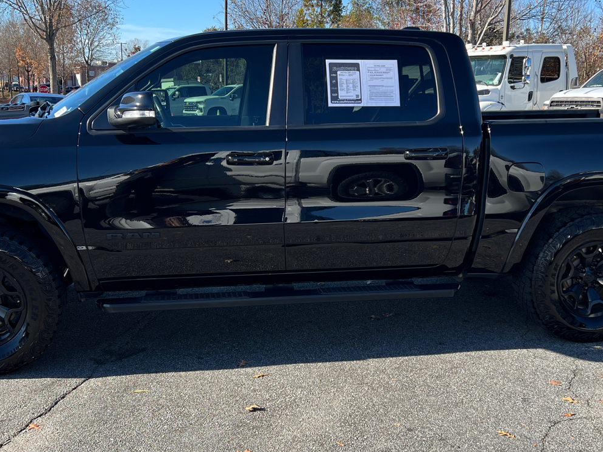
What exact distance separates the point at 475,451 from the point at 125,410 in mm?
1788

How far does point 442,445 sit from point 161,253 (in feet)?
6.19

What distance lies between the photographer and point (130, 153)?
3675 millimetres

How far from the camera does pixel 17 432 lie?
3.17m

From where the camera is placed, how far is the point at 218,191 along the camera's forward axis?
375 centimetres

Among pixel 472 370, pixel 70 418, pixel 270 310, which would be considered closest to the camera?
pixel 70 418

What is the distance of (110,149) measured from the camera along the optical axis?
367 cm

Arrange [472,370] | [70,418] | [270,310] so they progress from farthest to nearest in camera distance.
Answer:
[270,310], [472,370], [70,418]

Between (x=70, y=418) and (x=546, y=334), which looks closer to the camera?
(x=70, y=418)

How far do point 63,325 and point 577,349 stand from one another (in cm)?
354

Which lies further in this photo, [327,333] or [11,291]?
[327,333]

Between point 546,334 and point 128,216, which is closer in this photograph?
point 128,216

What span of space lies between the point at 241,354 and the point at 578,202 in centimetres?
239

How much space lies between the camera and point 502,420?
3.31m

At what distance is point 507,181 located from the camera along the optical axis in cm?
405

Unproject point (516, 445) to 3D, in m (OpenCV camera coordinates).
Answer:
(1.03, 1.05, 3.09)

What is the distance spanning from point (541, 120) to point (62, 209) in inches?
120

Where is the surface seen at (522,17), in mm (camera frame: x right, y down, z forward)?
(8183, -7729, 24649)

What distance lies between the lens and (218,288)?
4.02m

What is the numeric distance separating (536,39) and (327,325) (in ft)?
112

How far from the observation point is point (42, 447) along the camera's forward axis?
3.03m

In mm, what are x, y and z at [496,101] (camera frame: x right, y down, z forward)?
(4503, -2872, 15240)

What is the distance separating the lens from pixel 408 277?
4148mm
